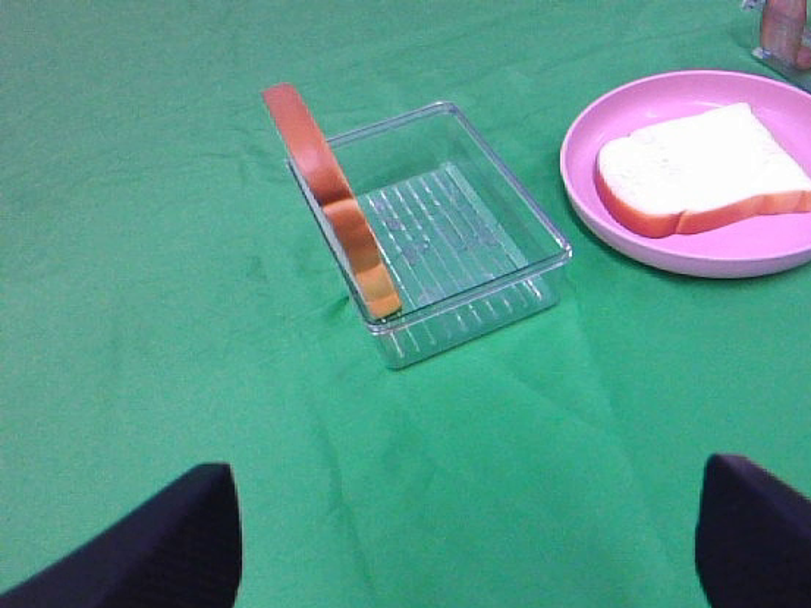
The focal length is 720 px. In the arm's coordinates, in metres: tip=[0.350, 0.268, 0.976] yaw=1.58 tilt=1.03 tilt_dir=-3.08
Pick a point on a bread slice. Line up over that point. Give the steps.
Bread slice: at (701, 172)
Spot straight below the gripper: below the picture
Error right in the picture ~ 0.149 m
Error up in the picture ~ 0.346 m
Picture right, in the arm's axes = (cos(yaw), sin(yaw)) = (cos(1.58), sin(1.58)) = (-0.009, 1.000)
Picture up, in the arm's axes = (-sin(yaw), cos(yaw)) = (-1.000, -0.009)
Move = error right * picture right + error up * picture up = 0.149 * (-0.009, 1.000) + 0.346 * (-1.000, -0.009) = (-0.347, 0.146) m
Target = tip + move = (0.350, 0.268) + (-0.347, 0.146) = (0.003, 0.414) m
Length of the move = sqrt((-0.347)**2 + 0.146**2) = 0.376 m
Lined up before the move (within 0.02 m)? 0.376 >= 0.02, so no
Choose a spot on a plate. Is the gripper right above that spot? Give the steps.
Plate: at (760, 245)
Spot straight below the gripper: below the picture
Error right in the picture ~ 0.179 m
Error up in the picture ~ 0.289 m
Picture right, in the arm's axes = (cos(yaw), sin(yaw)) = (cos(1.58), sin(1.58)) = (-0.009, 1.000)
Picture up, in the arm's axes = (-sin(yaw), cos(yaw)) = (-1.000, -0.009)
Move = error right * picture right + error up * picture up = 0.179 * (-0.009, 1.000) + 0.289 * (-1.000, -0.009) = (-0.291, 0.176) m
Target = tip + move = (0.350, 0.268) + (-0.291, 0.176) = (0.059, 0.444) m
Length of the move = sqrt((-0.291)**2 + 0.176**2) = 0.340 m
Lined up (within 0.02 m)? 0.340 >= 0.02, so no
